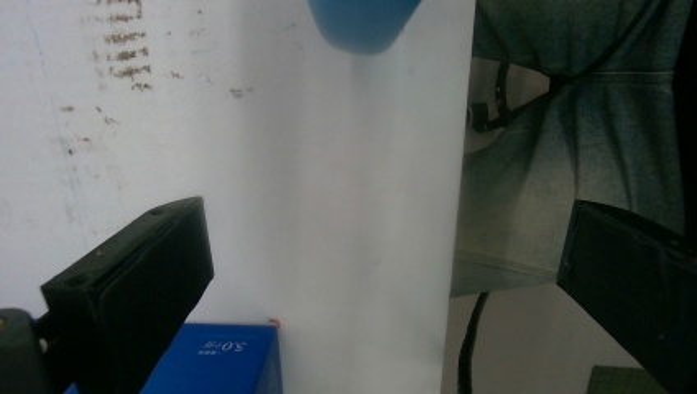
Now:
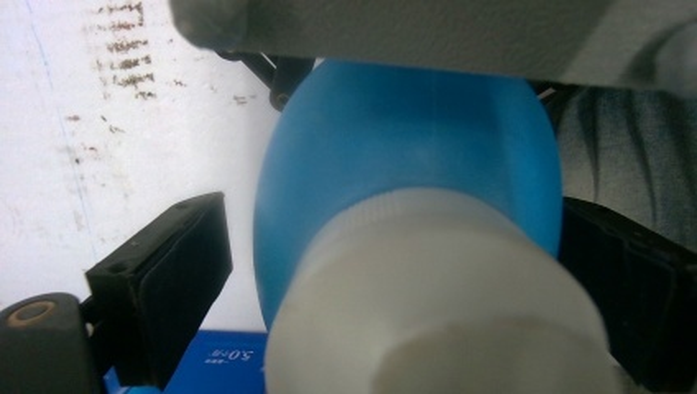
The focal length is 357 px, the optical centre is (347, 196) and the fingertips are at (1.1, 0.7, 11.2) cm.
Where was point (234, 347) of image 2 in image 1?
[227, 339]
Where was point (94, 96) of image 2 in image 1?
[89, 86]
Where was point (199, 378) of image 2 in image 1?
[188, 372]
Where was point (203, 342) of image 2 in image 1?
[195, 334]
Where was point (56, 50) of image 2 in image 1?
[52, 40]
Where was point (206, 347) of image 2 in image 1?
[198, 339]
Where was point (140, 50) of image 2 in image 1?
[138, 42]
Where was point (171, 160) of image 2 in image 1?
[166, 151]
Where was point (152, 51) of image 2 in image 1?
[149, 43]
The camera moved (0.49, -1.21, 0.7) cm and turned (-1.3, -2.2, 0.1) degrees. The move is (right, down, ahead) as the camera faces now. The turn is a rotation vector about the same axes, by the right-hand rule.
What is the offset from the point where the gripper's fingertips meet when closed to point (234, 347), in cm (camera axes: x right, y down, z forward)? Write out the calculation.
Same point in image 1: (227, 339)
Lens distortion: small
Without the rotation = (227, 339) rotated by (1.3, 2.2, -0.1) degrees = (243, 328)
Parallax in y = 328 - 347 = -19 px
Pixels from centre = 328 - 196 = 132 px
Depth = (focal length * move down - pixels from centre * move ahead) / parallax = (357 * (-1.21) - 132 * 0.7) / (-19) = (-431.97 - 92.4) / (-19) = -524.37 / (-19) = 27.6 cm
Right of the camera = (x - centre x) * depth / focal length = (234 - 347) * 27.6 / 357 = -8.7 cm
Down from the camera = (y - centre y) * depth / focal length = (347 - 196) * 27.6 / 357 = 11.7 cm
Offset = (right, down, depth) - fingertips = (-8.7, 11.7, 27.6) - (1.1, 0.7, 11.2) = (-9.8, 11.0, 16.4) cm
Between the fingers? no
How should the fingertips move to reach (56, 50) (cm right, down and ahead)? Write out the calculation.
Same point in image 1: (52, 40)
Lens distortion: small
Without the rotation = (52, 40) rotated by (1.3, 2.2, -0.1) degrees = (71, 36)
Parallax in x = 71 - 56 = 15 px
Pixels from centre = 71 - 347 = -276 px
Depth = (focal length * move right - pixels from centre * move ahead) / parallax = (357 * 0.49 - (-276) * 0.7) / 15 = (174.93 - (-193.2)) / 15 = 368.13 / 15 = 24.5 cm
Right of the camera: about -20.2 cm
Down from the camera: about -10.2 cm
Offset = (right, down, depth) - fingertips = (-20.2, -10.2, 24.5) - (1.1, 0.7, 11.2) = (-21.3, -10.9, 13.3) cm
Between the fingers? no
